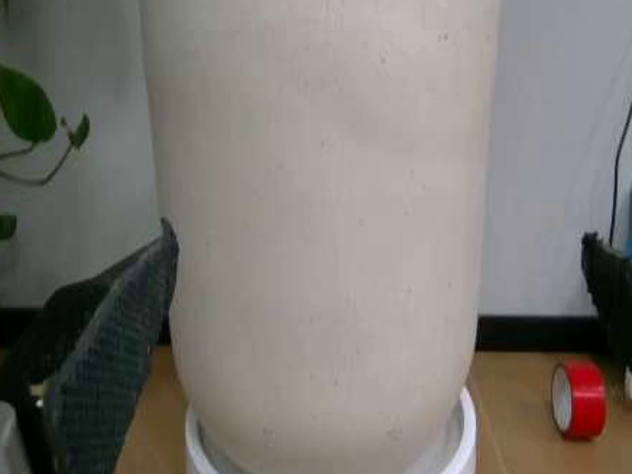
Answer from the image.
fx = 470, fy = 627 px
Q1. Distance of the big white pot @ (321, 80) relative to the red tape roll @ (579, 386)?
A1. about 60.4 cm

Q2. Could a parallel gripper set to 4 cm close around the red tape roll @ (579, 386)? Yes or no?
A2. no

